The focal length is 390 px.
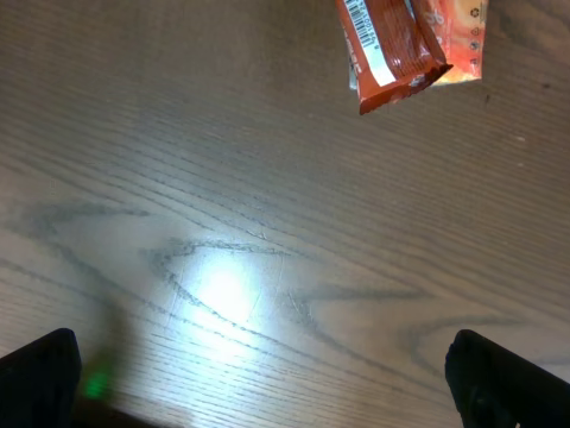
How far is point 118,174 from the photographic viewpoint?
0.257 meters

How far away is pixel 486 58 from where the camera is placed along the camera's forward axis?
253 mm

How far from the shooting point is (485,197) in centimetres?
28.3

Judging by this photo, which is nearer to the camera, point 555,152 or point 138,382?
point 555,152

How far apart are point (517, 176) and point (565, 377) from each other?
0.628ft

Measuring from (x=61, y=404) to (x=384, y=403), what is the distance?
1.018 feet

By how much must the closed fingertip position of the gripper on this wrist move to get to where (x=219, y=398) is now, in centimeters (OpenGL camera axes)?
(-5.0, -12.3, -22.9)

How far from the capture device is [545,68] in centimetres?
25.8

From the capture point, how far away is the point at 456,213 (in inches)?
11.23

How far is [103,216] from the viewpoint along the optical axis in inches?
10.47

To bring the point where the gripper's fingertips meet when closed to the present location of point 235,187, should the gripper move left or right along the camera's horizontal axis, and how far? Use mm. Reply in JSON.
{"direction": "left", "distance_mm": 28}

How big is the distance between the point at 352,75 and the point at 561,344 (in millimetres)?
280

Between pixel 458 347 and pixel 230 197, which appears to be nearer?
pixel 458 347

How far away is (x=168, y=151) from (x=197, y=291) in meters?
0.108

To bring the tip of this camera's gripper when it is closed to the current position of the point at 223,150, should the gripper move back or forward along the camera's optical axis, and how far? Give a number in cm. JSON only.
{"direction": "forward", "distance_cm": 16.3}

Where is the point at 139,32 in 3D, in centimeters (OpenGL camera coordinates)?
(-9.0, 11.2, -23.1)

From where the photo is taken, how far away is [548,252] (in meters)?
0.301

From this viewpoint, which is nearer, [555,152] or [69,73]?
[69,73]

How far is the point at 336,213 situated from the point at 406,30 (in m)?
0.125

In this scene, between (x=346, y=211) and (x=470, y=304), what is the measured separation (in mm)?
130

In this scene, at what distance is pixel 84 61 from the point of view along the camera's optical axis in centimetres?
23.4

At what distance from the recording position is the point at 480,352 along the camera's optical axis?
8.4cm

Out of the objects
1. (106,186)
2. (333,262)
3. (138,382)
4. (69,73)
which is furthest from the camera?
(138,382)

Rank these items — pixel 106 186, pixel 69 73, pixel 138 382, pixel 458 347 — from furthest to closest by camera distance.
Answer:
pixel 138 382 → pixel 106 186 → pixel 69 73 → pixel 458 347

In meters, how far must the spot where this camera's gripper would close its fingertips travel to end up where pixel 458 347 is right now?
0.048

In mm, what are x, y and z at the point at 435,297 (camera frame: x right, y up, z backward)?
(116, -65, -306)

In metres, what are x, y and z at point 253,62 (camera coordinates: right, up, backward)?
(-0.020, 0.096, -0.243)
